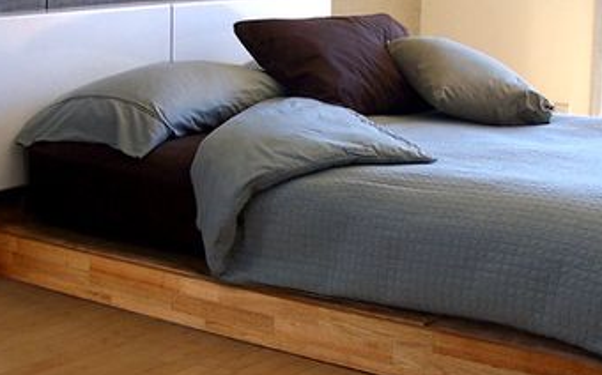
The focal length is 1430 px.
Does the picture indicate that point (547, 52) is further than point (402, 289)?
Yes

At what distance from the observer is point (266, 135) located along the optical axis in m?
4.12

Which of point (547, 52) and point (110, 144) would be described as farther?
point (547, 52)

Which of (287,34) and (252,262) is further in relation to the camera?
(287,34)

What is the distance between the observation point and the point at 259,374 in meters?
3.81

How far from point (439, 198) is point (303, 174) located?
44 cm

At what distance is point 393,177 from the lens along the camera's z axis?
3.99m

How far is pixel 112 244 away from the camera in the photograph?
4.51 metres

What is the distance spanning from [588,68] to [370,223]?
2998 millimetres

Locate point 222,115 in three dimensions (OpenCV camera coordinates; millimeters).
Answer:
(-261, -238, 4755)

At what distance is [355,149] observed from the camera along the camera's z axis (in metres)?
4.13

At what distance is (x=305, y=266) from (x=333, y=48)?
1.36 m

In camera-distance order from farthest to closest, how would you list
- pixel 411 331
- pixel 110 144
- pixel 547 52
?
pixel 547 52 → pixel 110 144 → pixel 411 331

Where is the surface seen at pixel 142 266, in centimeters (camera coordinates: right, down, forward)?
(-47, 23, 429)

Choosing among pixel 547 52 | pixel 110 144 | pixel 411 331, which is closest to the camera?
pixel 411 331

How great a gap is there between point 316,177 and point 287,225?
0.53ft

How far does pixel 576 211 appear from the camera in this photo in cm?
362

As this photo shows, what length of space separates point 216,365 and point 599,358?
40.4 inches

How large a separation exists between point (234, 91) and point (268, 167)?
2.85ft

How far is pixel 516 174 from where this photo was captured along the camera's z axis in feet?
13.4

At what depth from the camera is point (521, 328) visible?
3.59 meters

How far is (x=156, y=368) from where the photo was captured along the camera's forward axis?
12.6 ft

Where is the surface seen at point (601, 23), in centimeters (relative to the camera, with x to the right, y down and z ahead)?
(137, -75, 648)
